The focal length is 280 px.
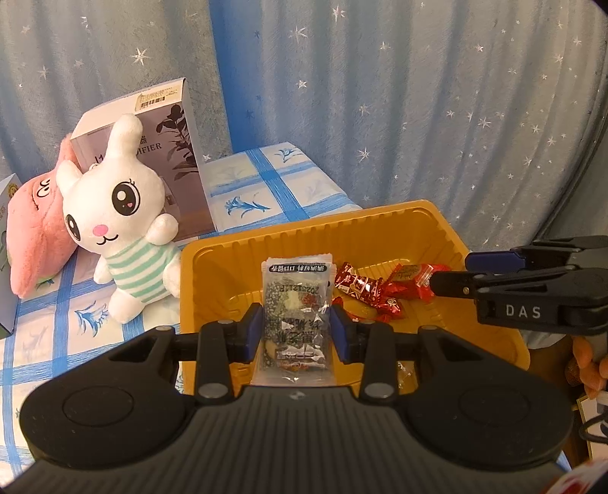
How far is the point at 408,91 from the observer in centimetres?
45.8

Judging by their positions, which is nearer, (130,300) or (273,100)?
(130,300)

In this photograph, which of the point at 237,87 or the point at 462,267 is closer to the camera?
the point at 462,267

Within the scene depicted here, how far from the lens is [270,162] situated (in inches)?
19.18

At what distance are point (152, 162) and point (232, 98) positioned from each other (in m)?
0.270

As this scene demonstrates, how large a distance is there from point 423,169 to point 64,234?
0.748m

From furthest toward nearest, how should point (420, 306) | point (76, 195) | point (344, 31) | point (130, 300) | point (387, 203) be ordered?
point (387, 203) > point (344, 31) > point (420, 306) > point (130, 300) > point (76, 195)

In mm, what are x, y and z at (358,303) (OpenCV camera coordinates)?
(64, 65, 286)

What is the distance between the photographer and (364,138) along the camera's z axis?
56.0cm

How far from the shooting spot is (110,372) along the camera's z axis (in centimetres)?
5.8

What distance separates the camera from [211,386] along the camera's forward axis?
0.204ft

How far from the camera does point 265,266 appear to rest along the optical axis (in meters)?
0.166

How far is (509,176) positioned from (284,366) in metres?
0.982

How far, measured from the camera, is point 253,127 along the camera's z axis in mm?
523

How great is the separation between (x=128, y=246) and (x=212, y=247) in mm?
84

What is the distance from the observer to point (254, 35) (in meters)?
0.396

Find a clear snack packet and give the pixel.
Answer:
(297,319)

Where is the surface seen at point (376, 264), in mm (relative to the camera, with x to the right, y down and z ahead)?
(92, 27, 322)
